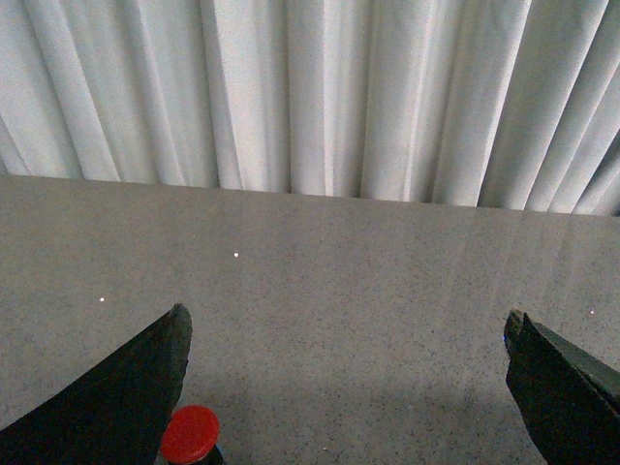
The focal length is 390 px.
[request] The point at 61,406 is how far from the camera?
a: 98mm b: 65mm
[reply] b: 65mm
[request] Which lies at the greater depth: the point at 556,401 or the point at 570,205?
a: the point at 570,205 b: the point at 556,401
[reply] a: the point at 570,205
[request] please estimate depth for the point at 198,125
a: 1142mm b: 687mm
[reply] b: 687mm
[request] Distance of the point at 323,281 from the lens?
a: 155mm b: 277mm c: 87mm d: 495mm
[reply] d: 495mm
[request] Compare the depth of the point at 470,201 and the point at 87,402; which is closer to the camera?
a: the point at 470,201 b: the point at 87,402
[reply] b: the point at 87,402
